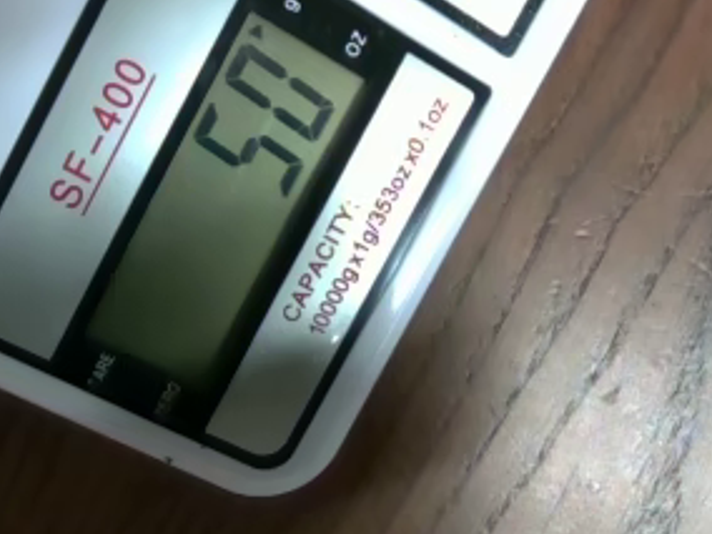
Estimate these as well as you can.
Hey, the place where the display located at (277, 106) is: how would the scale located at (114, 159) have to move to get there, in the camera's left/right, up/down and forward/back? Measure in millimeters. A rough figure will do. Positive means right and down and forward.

[23, -8, 3]

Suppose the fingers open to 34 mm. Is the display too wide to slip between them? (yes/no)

no

